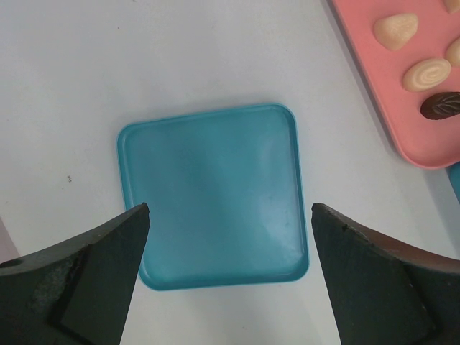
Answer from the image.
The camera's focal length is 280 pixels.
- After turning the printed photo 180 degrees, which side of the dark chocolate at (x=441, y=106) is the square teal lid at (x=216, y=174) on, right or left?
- Right
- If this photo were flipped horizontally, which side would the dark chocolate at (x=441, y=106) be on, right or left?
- Left
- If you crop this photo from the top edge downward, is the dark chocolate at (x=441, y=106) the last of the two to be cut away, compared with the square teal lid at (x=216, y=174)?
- No
